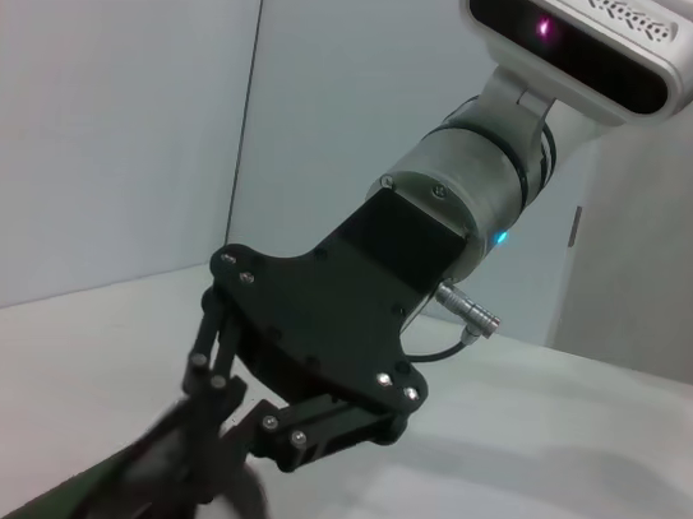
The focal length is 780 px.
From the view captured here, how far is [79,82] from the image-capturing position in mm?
620

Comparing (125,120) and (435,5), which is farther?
(435,5)

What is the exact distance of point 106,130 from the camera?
0.664 meters

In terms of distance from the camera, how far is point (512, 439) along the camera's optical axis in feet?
1.774

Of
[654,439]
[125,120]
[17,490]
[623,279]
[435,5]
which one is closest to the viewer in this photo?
[17,490]

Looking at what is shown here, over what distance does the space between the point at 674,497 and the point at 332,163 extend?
50.6 cm

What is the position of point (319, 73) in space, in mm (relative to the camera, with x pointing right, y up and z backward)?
(-30, 206, -860)

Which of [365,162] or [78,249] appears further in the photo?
[365,162]

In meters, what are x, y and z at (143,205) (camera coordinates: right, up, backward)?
(-0.194, 0.051, -0.746)

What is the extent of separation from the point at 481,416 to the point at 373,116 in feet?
1.280

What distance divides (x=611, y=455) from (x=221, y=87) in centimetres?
53.2

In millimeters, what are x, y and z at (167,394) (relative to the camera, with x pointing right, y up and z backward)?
(-117, -88, -509)

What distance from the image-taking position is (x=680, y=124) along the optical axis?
1.574m

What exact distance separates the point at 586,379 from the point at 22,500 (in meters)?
0.518

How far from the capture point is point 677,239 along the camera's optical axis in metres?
1.644

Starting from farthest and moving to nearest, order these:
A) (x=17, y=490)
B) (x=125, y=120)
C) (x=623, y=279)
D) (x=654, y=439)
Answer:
(x=623, y=279) > (x=125, y=120) > (x=654, y=439) > (x=17, y=490)

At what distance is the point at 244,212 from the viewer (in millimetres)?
911

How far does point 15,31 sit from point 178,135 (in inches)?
9.29

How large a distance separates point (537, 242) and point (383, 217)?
526 millimetres

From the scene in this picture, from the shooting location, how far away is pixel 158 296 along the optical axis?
2.390 ft

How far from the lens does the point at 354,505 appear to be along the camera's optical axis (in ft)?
1.341

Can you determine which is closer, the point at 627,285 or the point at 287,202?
the point at 287,202

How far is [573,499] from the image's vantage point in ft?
1.527
